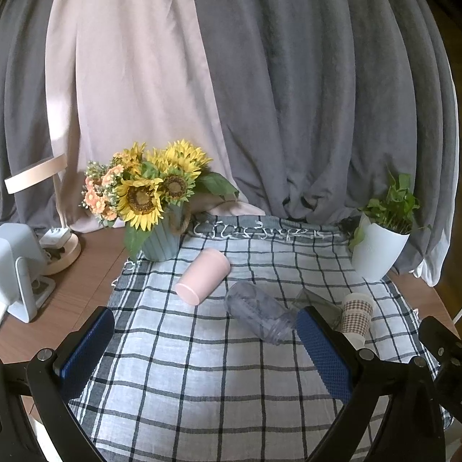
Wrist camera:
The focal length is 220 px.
If the lamp and the sunflower vase were both pushed rightward across the camera's view, which of the lamp or the sunflower vase would be in the lead?
Answer:
the sunflower vase
Moving the lamp the least distance sideways to touch a side border, which border, right or left, would it touch?
Answer:
left
If this image were split down the middle into two tiles, which tile would lack the sunflower vase, right or left?
Answer:
right
If the image is read out row by row starting from the top, is the houndstooth paper cup at (356, 313) reached after the sunflower vase?
Answer:
yes
